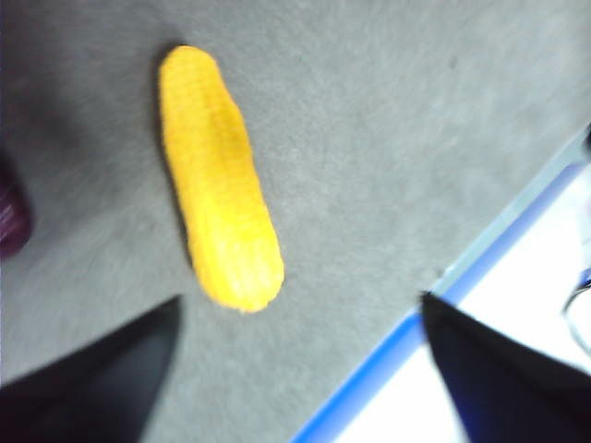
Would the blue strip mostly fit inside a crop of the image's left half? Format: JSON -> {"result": "no"}
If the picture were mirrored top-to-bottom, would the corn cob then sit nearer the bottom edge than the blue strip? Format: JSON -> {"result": "yes"}
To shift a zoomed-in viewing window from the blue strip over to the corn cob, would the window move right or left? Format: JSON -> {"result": "left"}
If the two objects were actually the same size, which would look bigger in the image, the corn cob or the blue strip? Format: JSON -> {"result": "the corn cob"}
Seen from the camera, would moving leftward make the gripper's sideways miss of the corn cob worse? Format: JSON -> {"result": "no"}
